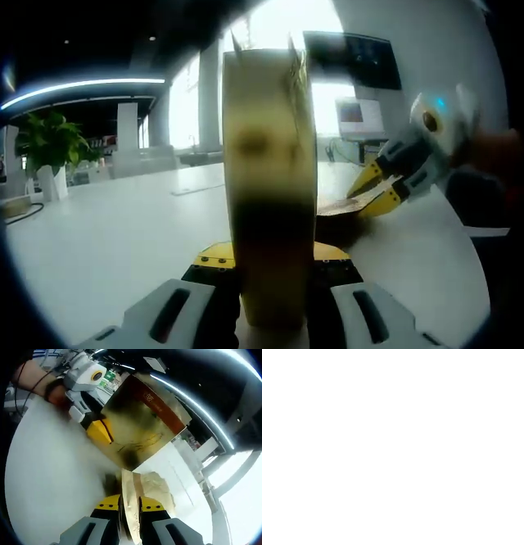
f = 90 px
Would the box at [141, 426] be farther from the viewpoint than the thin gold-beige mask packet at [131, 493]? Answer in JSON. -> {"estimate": true}
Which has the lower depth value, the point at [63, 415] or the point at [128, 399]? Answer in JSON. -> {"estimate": "point at [128, 399]"}
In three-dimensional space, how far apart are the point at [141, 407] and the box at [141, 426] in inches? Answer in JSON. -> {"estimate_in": 1.2}
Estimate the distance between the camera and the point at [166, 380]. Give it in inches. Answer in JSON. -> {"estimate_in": 140.6}
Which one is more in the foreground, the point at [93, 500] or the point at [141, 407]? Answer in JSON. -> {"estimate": "point at [93, 500]"}
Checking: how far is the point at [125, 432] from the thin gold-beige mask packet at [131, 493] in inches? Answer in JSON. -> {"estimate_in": 3.9}
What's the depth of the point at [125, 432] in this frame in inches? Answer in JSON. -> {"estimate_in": 6.2}
